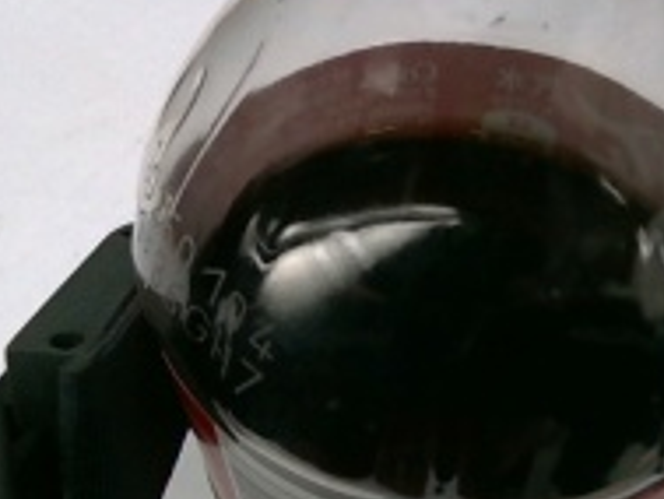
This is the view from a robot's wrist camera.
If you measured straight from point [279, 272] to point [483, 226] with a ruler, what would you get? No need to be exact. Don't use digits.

Two centimetres

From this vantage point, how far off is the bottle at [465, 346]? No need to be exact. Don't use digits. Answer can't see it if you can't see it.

Six centimetres

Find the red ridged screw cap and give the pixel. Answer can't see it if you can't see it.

can't see it

